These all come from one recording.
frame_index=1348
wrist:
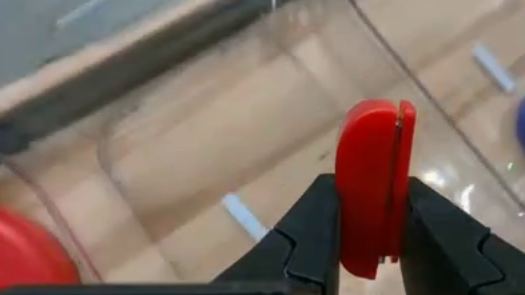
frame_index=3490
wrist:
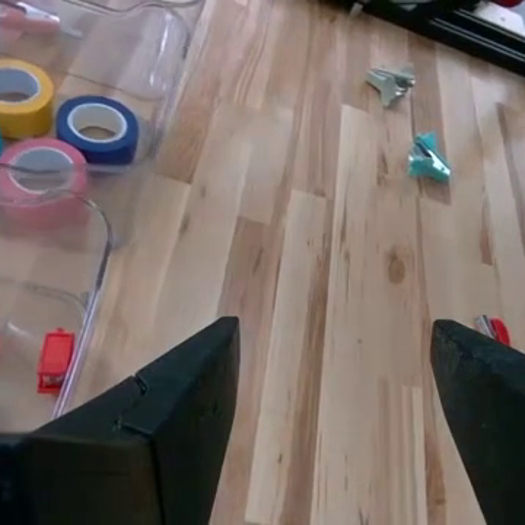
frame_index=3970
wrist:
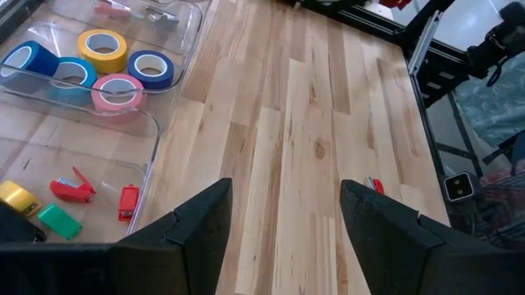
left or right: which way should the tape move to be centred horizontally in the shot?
Right.
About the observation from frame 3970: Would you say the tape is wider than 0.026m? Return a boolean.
True
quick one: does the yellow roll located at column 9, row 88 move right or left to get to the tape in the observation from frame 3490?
Right.
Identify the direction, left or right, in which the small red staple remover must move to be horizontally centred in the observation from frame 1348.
Left.
